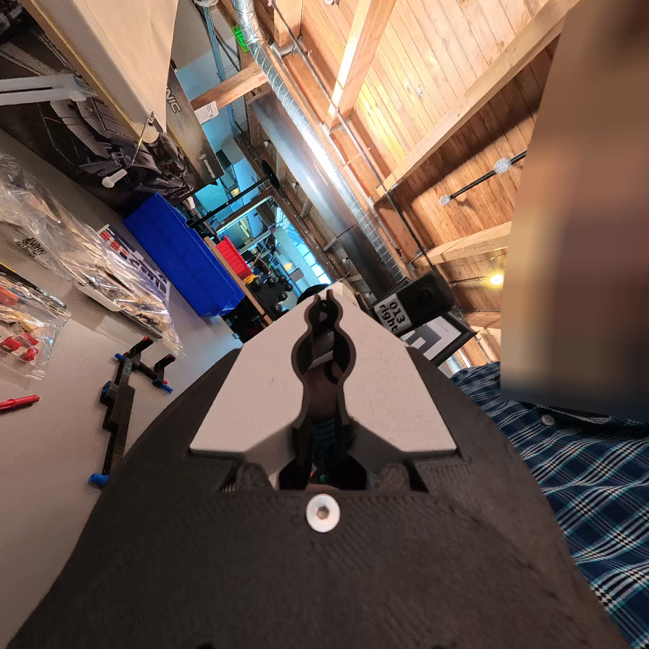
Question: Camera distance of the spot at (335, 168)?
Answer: 378.8 centimetres

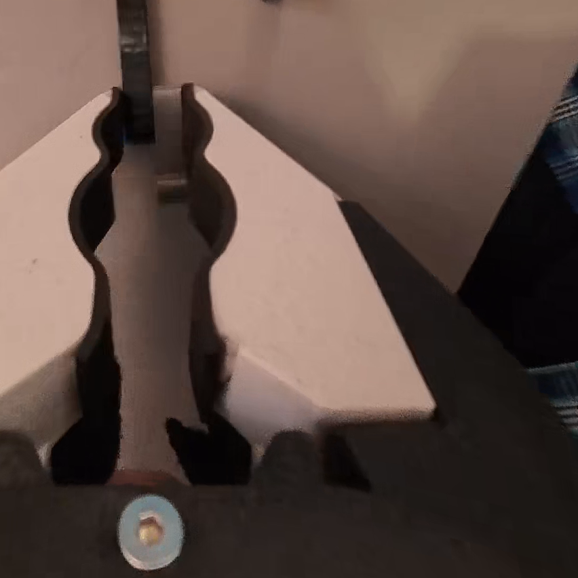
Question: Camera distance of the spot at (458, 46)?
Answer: 16.5 centimetres

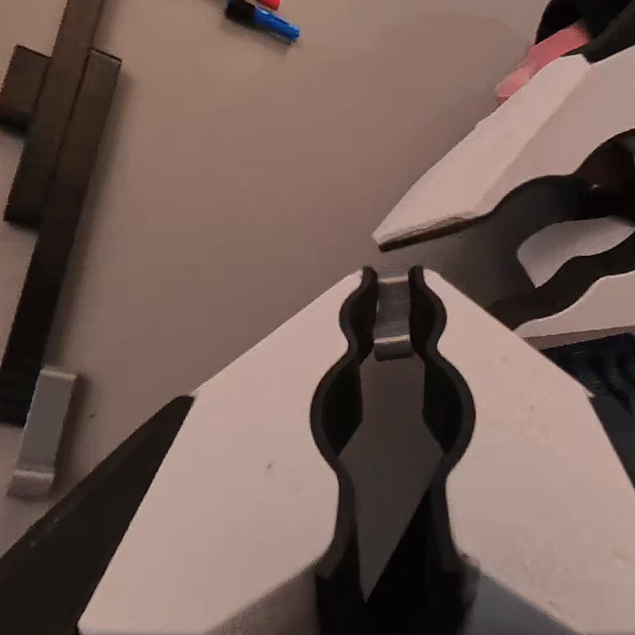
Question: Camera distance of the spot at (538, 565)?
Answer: 6.6 centimetres

